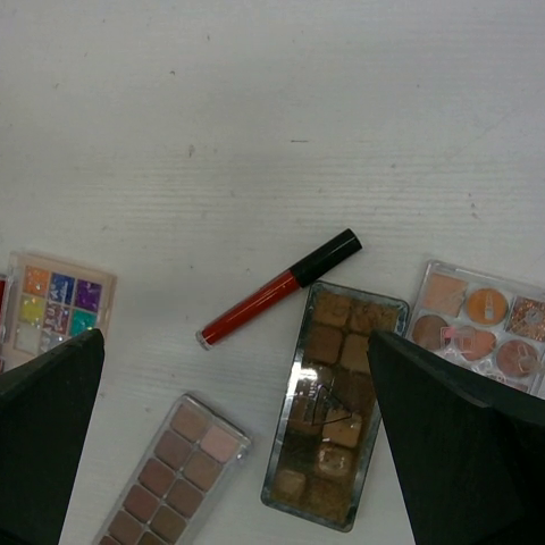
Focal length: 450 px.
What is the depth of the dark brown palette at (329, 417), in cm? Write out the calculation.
Physical size ≈ 12.9 cm
Endpoints: (305, 518), (361, 292)
Size in the image = √((361 - 305)² + (518 - 292)²) = 233 px
Distance from the camera = focal length × physical size / size in the image = 450 × 12.9 / 233 = 24.9 cm
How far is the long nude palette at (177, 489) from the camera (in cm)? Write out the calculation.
Physical size ≈ 5.0 cm
Endpoints: (138, 466), (210, 509)
Size in the image = √((210 - 138)² + (509 - 466)²) = 84 px
Distance from the camera = focal length × physical size / size in the image = 450 × 5.0 / 84 = 26.8 cm
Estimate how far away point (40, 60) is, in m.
0.28
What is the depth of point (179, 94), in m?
0.26
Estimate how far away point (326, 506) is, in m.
0.24
